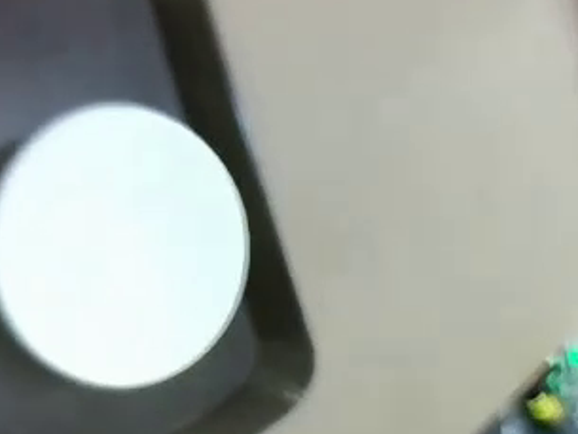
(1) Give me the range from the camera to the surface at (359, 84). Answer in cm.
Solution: 44.0 centimetres
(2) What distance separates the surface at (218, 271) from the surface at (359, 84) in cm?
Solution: 17.6 centimetres
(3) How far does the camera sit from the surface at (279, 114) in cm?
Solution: 40.1 centimetres
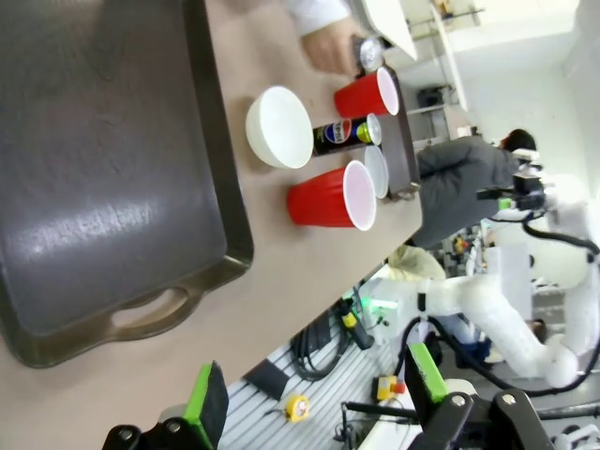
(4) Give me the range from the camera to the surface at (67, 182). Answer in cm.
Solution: 25.6 centimetres
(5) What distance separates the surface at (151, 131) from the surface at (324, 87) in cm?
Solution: 39.0 centimetres
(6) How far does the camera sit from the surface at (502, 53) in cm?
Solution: 303.8 centimetres
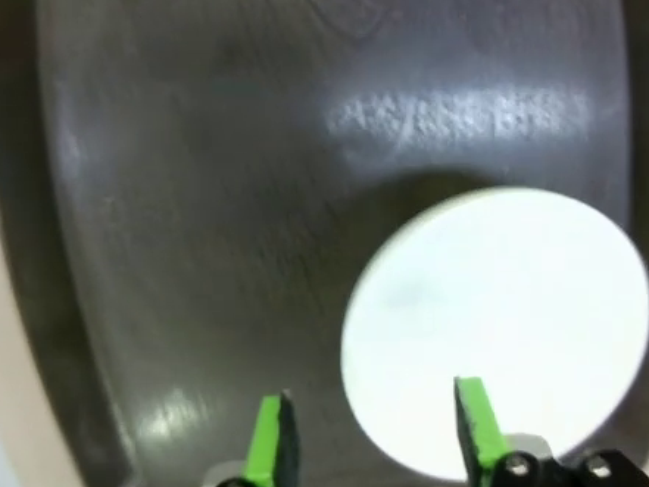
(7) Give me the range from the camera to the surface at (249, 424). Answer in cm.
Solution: 23.9 centimetres
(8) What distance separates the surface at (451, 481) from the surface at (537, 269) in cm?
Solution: 15.2 centimetres
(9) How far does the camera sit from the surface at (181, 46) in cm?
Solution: 18.8 centimetres
